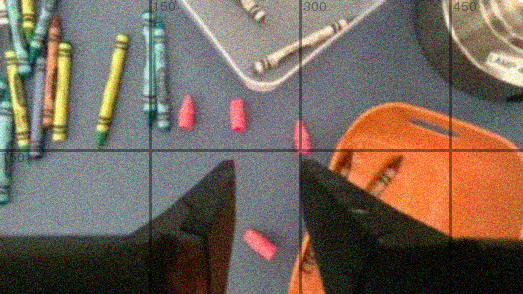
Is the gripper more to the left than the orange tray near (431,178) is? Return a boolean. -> True
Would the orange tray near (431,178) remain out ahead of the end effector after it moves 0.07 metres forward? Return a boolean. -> True
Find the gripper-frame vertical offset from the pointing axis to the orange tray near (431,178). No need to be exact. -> Down by 0.06 metres.
